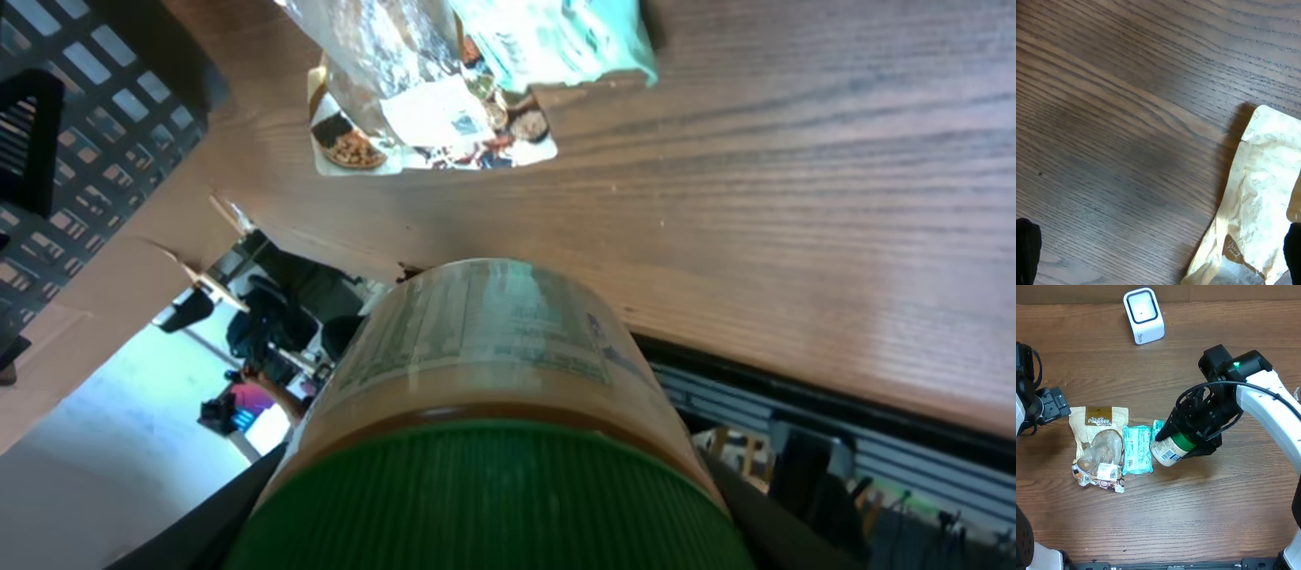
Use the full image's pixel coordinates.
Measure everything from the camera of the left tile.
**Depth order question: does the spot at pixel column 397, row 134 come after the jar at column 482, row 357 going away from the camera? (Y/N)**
Y.

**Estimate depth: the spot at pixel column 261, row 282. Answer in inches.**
155.0

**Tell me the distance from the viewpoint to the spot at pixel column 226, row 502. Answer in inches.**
2.6

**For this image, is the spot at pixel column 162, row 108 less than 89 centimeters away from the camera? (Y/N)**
Y.

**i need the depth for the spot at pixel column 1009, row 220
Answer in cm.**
16.8

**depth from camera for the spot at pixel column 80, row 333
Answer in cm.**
70.2

